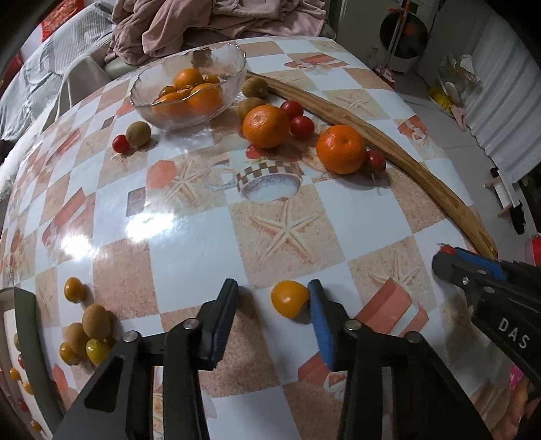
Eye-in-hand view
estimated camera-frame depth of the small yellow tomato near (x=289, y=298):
110 millimetres.
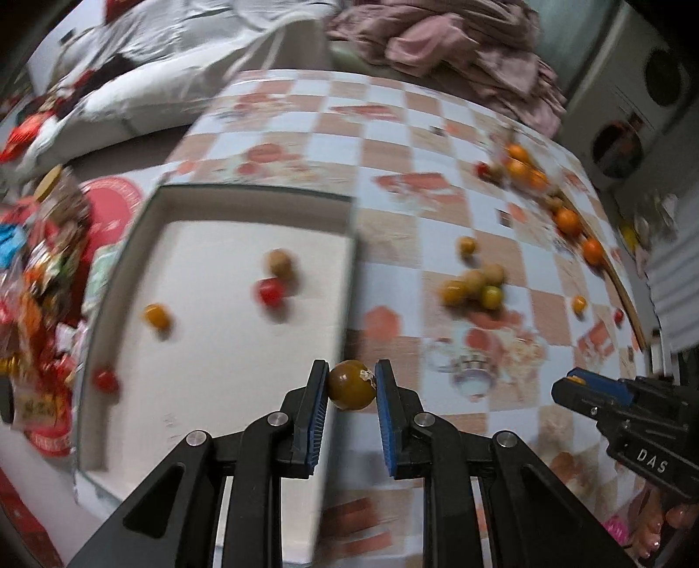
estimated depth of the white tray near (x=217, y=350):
188 millimetres.
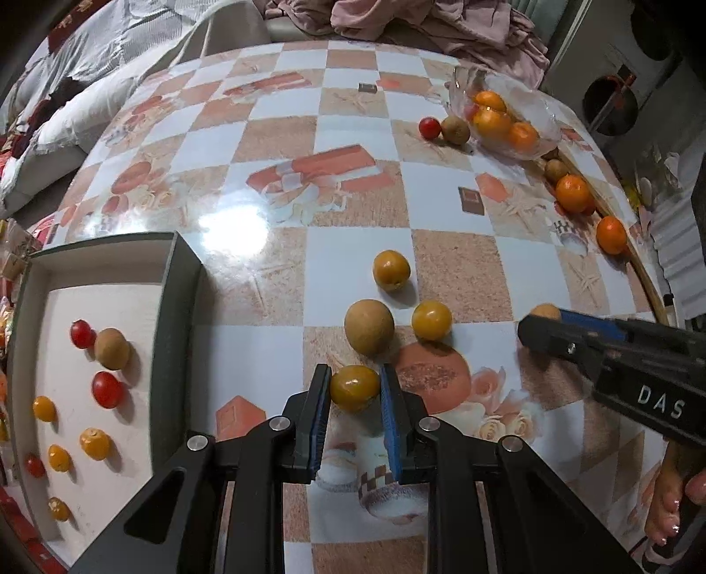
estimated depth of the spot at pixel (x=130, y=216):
159 millimetres.
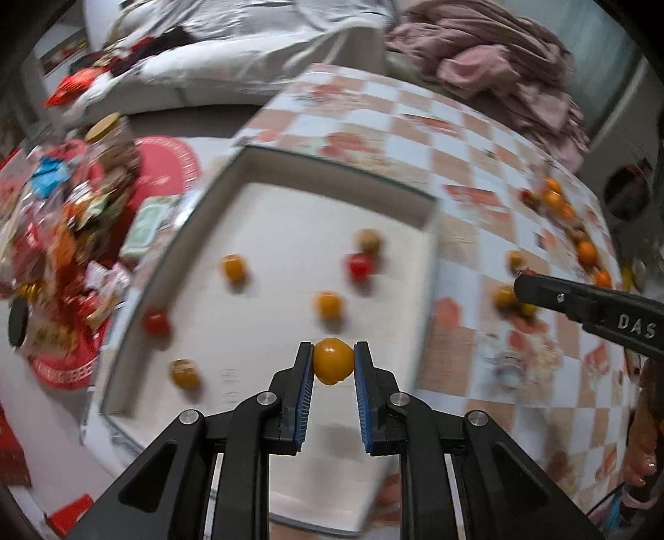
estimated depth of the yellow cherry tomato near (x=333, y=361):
107 millimetres.
